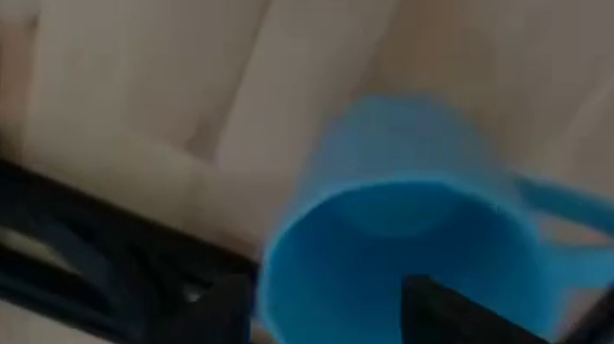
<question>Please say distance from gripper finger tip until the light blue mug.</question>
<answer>0.154 m</answer>
